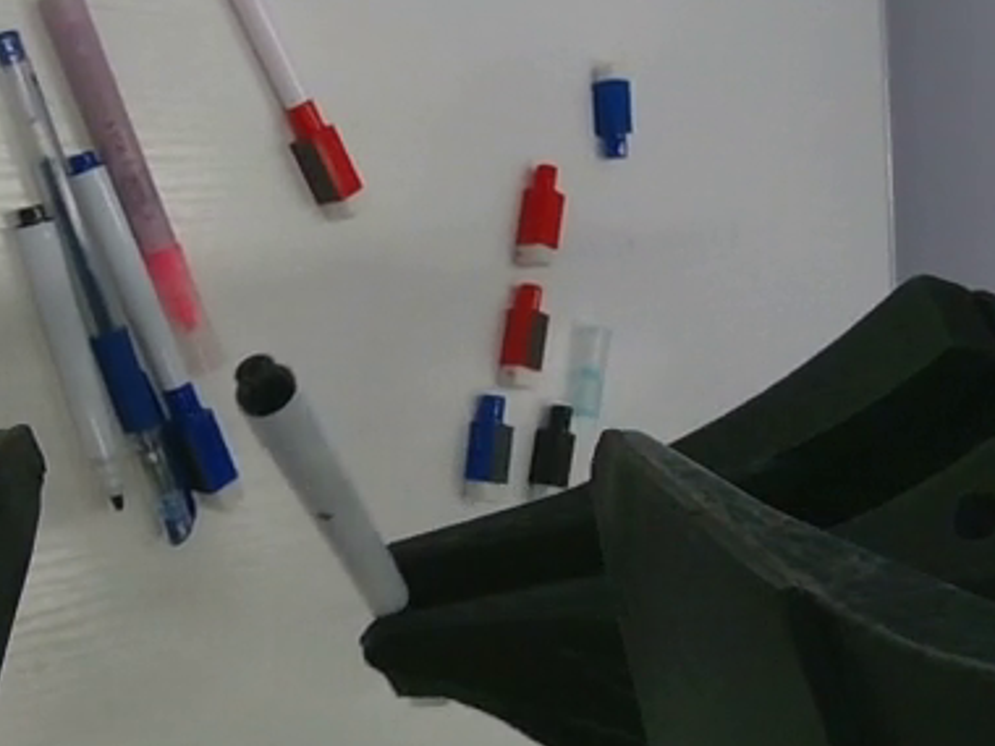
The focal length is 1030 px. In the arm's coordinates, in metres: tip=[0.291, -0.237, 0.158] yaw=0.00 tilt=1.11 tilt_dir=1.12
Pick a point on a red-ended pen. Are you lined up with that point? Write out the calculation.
Red-ended pen: pixel (323, 158)
Where the gripper would land if lowered straight down: (266, 444)
Offset right in the image: about 0.113 m
Offset up in the image: about 0.081 m
Image right, in the arm's axes = (cos(yaw), sin(yaw)) = (cos(0.00), sin(0.00)) = (1.000, 0.000)
Image up, in the arm's axes = (-sin(yaw), cos(yaw)) = (0.000, 1.000)
Move = offset right * image right + offset up * image up = 0.113 * (1.000, 0.000) + 0.081 * (0.000, 1.000) = (0.113, 0.081) m
New position = tip + move = (0.291, -0.237) + (0.113, 0.081) = (0.404, -0.156) m
Distance to move = sqrt(0.113^2 + 0.081^2) = 0.139 m
Lined up (within 0.02 m)? 0.139 >= 0.02, so no
